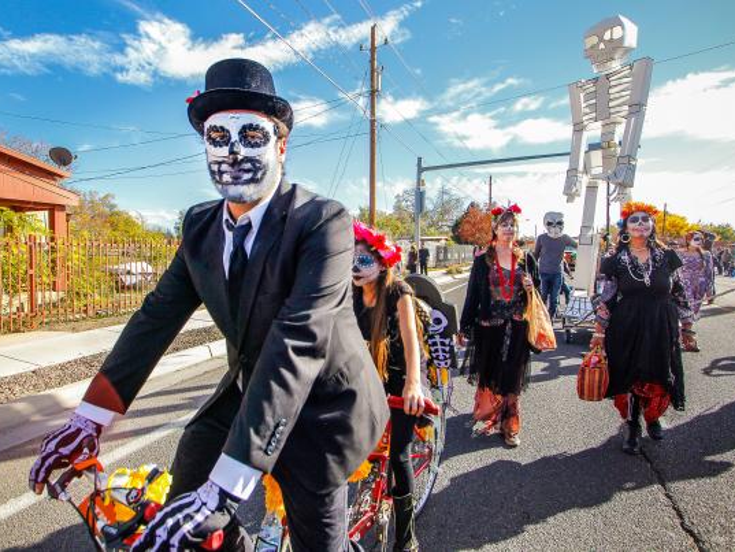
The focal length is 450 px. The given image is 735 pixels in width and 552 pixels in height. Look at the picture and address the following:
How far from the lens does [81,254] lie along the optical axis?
9882 millimetres

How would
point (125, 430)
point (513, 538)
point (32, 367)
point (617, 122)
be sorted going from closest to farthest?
1. point (513, 538)
2. point (125, 430)
3. point (32, 367)
4. point (617, 122)

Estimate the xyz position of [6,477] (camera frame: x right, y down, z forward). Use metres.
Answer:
(-2.56, 1.42, 3.10)

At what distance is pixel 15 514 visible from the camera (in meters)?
2.67

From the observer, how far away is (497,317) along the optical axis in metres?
4.05

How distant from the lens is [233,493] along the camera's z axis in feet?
3.42

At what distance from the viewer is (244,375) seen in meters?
1.45

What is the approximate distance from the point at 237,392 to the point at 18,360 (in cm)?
609

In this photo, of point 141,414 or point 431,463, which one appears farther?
point 141,414

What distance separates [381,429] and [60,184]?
61.0ft

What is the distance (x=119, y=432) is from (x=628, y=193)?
917cm

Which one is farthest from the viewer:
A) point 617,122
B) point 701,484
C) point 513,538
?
point 617,122

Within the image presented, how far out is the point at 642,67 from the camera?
27.9 ft

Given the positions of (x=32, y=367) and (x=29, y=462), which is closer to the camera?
(x=29, y=462)

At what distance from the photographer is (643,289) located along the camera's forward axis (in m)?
4.00

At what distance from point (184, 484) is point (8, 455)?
2975 mm

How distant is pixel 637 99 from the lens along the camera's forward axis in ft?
27.9

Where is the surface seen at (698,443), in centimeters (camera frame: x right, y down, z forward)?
(286, 144, 393)

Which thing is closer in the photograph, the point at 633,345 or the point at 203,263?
the point at 203,263

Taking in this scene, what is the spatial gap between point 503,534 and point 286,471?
1.83m

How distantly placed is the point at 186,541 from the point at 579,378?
3.76 metres

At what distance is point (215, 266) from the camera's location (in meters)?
1.45

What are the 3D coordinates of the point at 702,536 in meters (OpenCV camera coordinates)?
(1.93, 1.50, 2.62)
